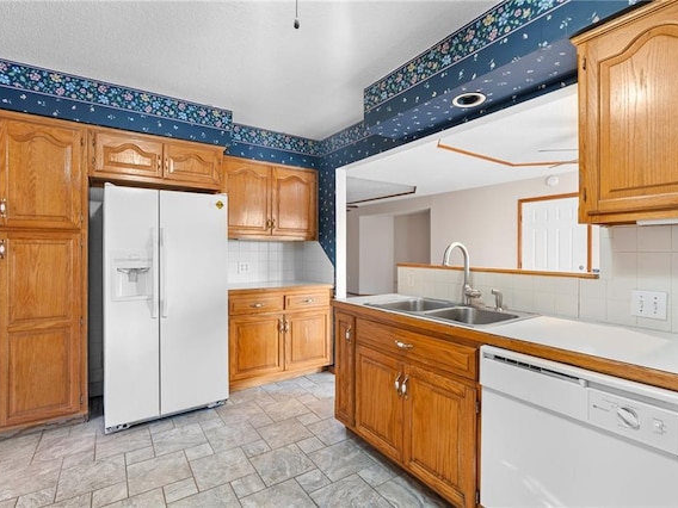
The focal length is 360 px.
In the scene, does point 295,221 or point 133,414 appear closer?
point 133,414

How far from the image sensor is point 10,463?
2.08 meters

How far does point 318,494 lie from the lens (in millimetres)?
1827

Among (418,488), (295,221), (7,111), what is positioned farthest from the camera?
(295,221)

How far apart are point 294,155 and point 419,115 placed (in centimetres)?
179

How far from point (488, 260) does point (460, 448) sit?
3.92m

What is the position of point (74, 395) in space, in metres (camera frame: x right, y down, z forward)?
(-1.80, 0.96, 2.48)

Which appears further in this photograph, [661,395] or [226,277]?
[226,277]

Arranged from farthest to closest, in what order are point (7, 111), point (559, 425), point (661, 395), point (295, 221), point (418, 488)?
point (295, 221) → point (7, 111) → point (418, 488) → point (559, 425) → point (661, 395)

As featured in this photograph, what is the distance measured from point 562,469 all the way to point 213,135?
309 cm

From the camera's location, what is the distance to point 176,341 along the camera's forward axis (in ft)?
8.64

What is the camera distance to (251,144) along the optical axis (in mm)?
3506

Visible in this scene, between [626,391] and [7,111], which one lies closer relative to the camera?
[626,391]

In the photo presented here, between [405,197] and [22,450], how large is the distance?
5446mm

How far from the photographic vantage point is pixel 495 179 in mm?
4744

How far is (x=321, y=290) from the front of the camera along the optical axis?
3596mm

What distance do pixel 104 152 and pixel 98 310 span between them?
1.34 metres

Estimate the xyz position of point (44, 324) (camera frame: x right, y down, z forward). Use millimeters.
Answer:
(-1928, 465, 2381)

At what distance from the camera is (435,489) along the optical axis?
5.65 ft

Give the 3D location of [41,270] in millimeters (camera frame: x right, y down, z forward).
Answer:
(-1945, 105, 2373)

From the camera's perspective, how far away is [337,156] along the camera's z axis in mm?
3619

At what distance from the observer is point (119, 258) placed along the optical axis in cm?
244

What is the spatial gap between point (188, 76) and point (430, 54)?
161 cm
